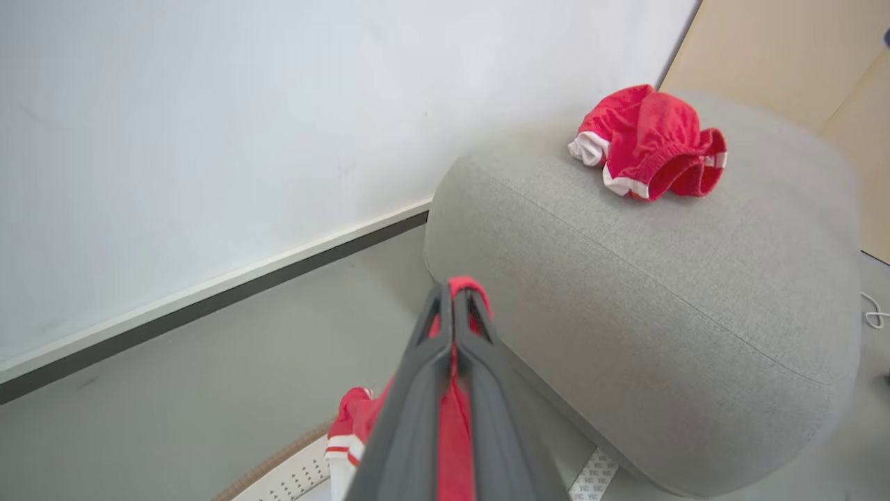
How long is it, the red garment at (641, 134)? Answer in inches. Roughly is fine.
7 inches
